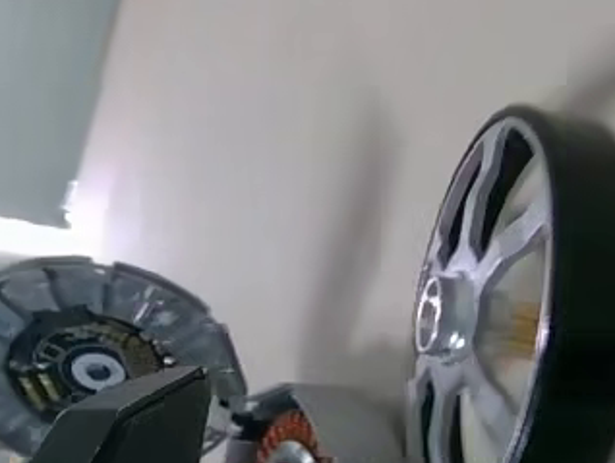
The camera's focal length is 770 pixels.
What depth does the camera see the surface at 337,138 at? Tell me briefly. The depth of the surface at 337,138 is 26.3 centimetres.
Which is further off, the surface at 43,260 or the surface at 494,359? Answer in a sentence. Of the surface at 43,260 and the surface at 494,359, the more distant from the viewpoint is the surface at 43,260.
Give me the range from the camera to the surface at 316,355. Answer in a sentence. Measured from the camera, the surface at 316,355 is 25.8 centimetres away.
Between the surface at 586,62 and the surface at 84,338, which is nearer the lens? Answer in a sentence. Measured from the camera, the closer of the surface at 84,338 and the surface at 586,62 is the surface at 586,62.
The surface at 184,400 is how far from the camera? Answer in a sentence. The surface at 184,400 lies at roughly 9.1 centimetres from the camera.
How far is the surface at 84,338 located from the surface at 184,400? Answer in a sentence. The distance separating the surface at 84,338 and the surface at 184,400 is roughly 15.4 centimetres.
